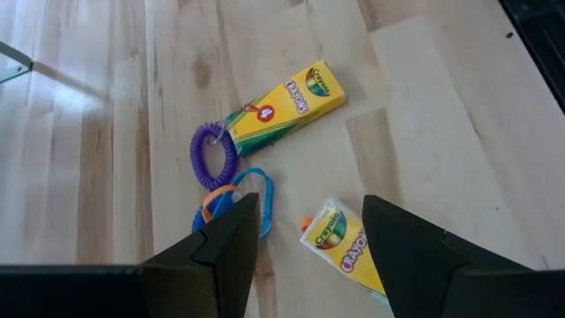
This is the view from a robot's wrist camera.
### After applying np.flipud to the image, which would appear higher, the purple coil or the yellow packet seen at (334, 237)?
the yellow packet

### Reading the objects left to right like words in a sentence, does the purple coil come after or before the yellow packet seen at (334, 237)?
before

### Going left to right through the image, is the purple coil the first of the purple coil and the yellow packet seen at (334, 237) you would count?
yes

